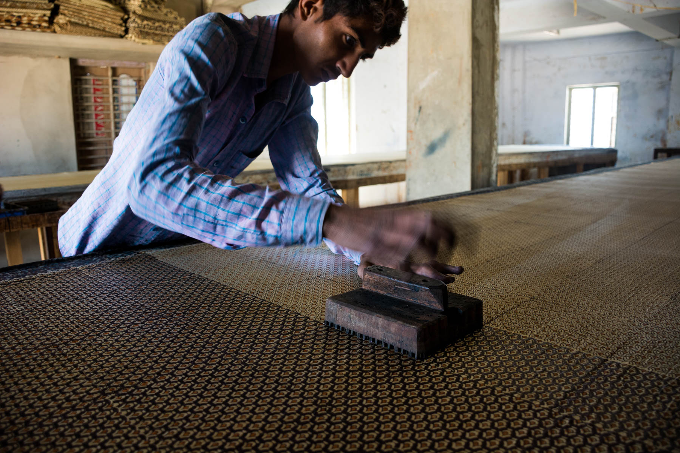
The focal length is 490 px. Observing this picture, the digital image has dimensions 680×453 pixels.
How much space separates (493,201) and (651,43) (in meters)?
11.2

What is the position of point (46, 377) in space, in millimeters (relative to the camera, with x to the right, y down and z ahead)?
(-444, 228, 737)

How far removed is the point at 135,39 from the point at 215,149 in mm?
4303

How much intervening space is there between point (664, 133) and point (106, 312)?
1312 centimetres

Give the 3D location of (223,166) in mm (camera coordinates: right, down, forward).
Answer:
(-363, -188, 1522)

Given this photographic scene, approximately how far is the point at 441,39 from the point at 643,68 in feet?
32.9

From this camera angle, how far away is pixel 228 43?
3.51 feet

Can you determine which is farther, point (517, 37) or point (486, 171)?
point (517, 37)

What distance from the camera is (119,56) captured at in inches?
203

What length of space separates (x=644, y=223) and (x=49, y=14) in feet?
16.1

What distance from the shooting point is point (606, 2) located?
6.85m

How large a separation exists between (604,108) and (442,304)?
1364 centimetres

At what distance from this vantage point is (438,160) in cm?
396

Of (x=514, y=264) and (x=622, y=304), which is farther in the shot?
(x=514, y=264)

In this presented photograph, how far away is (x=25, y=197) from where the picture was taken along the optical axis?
10.6 ft

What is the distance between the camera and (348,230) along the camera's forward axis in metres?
0.82

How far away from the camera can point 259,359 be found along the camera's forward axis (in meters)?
0.81

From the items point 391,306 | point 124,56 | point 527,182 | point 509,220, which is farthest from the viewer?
point 124,56

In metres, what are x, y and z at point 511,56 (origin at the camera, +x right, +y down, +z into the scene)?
(4.55, -4.51, 12.94)

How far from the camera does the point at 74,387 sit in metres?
0.71

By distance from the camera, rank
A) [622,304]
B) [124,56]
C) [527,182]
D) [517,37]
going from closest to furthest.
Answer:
[622,304] < [527,182] < [124,56] < [517,37]

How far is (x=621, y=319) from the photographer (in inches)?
38.1

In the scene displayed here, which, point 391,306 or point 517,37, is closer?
point 391,306
